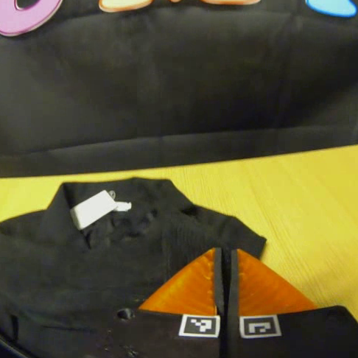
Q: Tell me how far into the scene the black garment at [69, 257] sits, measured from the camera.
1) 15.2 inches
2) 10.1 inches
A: 2) 10.1 inches
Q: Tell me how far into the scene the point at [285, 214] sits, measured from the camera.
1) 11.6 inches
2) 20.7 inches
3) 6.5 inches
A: 1) 11.6 inches
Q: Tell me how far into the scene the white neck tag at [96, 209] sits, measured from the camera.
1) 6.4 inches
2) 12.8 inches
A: 2) 12.8 inches
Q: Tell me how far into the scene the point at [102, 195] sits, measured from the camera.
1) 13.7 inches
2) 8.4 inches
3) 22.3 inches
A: 1) 13.7 inches
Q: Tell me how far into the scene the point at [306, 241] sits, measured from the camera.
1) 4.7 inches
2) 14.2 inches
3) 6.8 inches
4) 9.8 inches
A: 4) 9.8 inches
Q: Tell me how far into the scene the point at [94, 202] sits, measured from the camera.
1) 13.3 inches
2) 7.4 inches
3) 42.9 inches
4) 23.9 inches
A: 1) 13.3 inches
